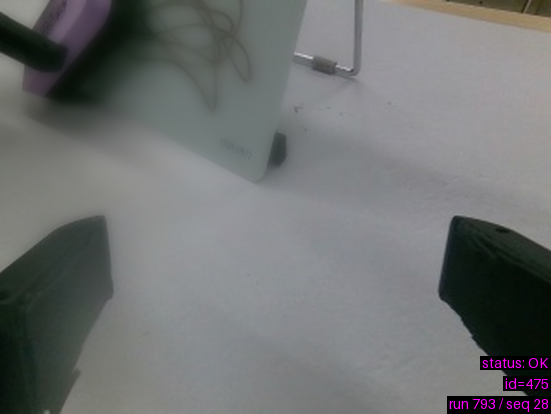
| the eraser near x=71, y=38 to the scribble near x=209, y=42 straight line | 3.3 inches. |
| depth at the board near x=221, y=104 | 7.9 inches. |
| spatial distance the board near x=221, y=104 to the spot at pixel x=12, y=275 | 6.1 inches. |
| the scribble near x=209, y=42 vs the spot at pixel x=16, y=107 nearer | The scribble near x=209, y=42. |
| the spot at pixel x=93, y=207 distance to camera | 7.4 inches. |
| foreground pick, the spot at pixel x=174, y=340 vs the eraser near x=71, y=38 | The spot at pixel x=174, y=340. |
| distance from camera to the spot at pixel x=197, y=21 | 7.7 inches. |
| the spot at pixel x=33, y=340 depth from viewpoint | 2.2 inches. |
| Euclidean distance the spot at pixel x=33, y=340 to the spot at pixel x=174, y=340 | 3.5 inches. |
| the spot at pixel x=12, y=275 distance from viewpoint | 2.4 inches. |
